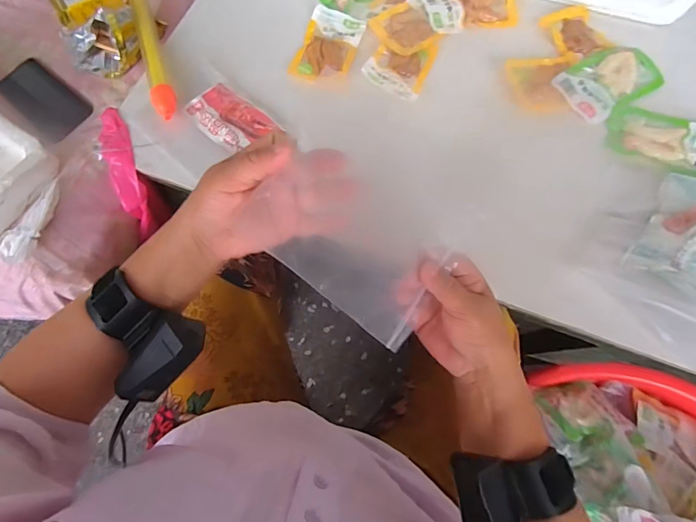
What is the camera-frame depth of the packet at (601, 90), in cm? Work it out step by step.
Edge pixels: (568, 105), (648, 57)
Real span parallel to the image plane ≈ 12.4 cm
Span in pixels = √((648 − 568)² + (105 − 57)²) = 93 px
Focal length ≈ 400 px
Distance = focal length × real span / span in pixels = 400 × 12.4 / 93 = 53.3 cm
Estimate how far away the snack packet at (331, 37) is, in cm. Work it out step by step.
Edge pixels: (337, 10), (309, 80)
Real span parallel to the image plane ≈ 10.8 cm
Span in pixels = √((337 − 309)² + (80 − 10)²) = 75 px
Distance = focal length × real span / span in pixels = 400 × 10.8 / 75 = 57.6 cm
